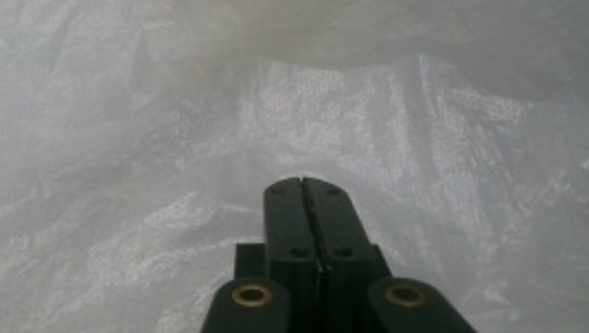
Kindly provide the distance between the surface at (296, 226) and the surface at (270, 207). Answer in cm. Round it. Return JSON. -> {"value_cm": 1}
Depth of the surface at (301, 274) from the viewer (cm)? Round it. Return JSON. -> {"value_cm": 8}
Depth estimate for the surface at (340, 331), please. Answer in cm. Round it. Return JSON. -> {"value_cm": 8}
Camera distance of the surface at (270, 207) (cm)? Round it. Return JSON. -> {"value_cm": 10}
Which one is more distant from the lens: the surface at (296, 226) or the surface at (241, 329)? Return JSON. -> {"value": "surface at (296, 226)"}
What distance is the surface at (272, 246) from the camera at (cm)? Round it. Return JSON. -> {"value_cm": 8}
